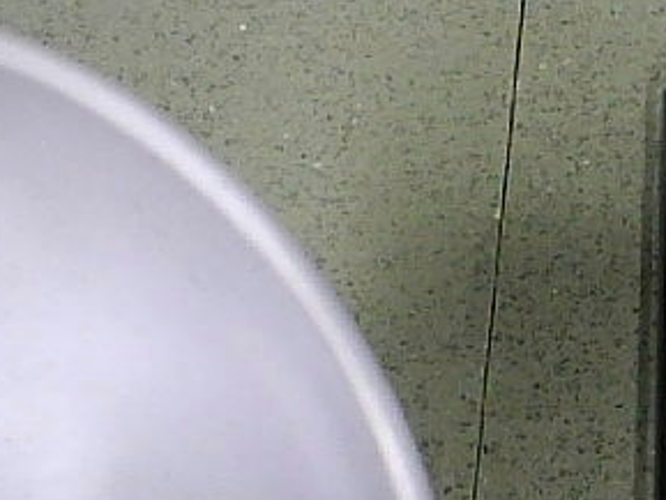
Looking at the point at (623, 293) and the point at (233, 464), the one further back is the point at (623, 293).
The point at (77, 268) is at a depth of 14.9 cm.
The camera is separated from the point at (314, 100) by 48.3 cm.
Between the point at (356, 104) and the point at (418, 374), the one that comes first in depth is the point at (418, 374).
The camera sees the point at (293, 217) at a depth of 45.2 cm.
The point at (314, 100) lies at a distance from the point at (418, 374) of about 13.7 cm.
